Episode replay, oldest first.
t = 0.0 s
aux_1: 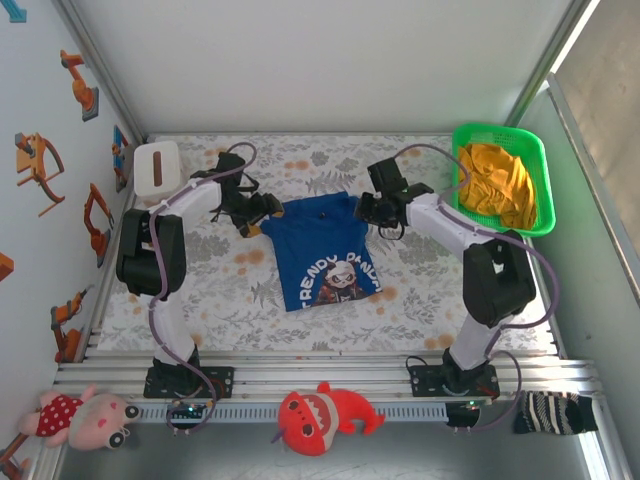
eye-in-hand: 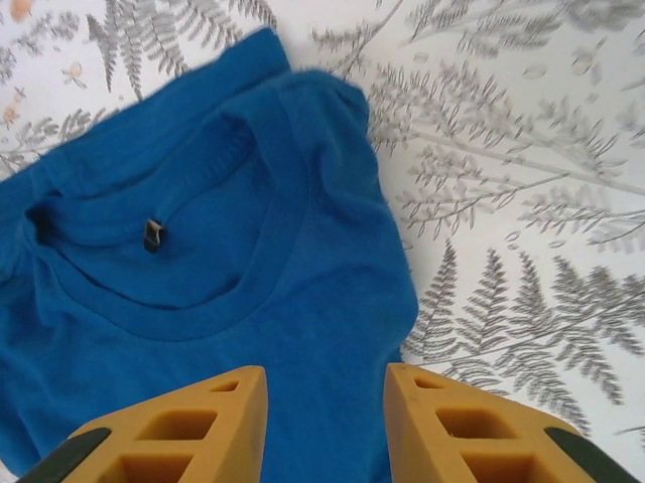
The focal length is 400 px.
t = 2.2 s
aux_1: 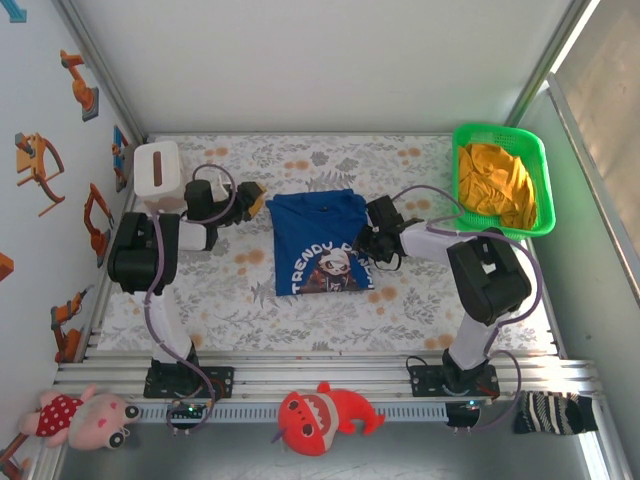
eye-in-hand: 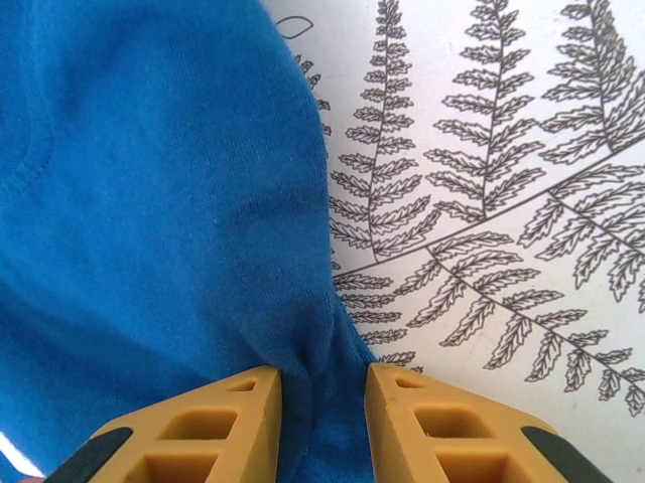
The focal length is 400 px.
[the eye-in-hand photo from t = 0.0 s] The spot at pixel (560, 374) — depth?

approximately 0.163 m

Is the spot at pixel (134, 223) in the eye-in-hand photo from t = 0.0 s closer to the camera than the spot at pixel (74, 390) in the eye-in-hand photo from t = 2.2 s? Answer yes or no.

no

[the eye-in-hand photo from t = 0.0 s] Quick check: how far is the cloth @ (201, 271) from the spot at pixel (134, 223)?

approximately 0.048 m

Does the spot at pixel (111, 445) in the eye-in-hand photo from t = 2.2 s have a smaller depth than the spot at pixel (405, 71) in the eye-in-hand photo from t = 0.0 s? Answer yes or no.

yes

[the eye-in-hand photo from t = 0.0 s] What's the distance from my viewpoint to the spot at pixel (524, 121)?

approximately 0.164 m

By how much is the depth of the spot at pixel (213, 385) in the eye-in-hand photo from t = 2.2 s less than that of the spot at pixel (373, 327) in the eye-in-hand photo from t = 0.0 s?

0.085 m

